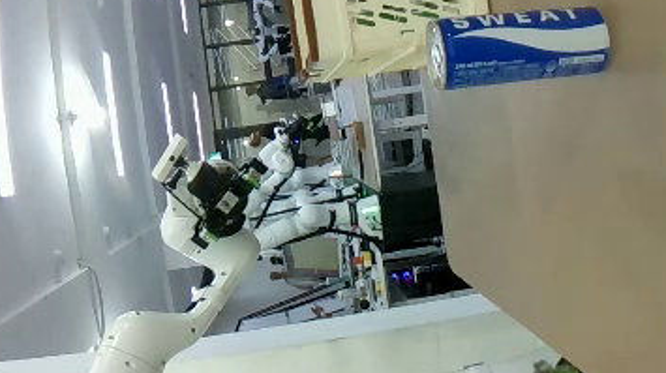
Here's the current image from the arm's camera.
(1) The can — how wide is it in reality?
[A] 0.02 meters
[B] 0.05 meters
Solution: [B]
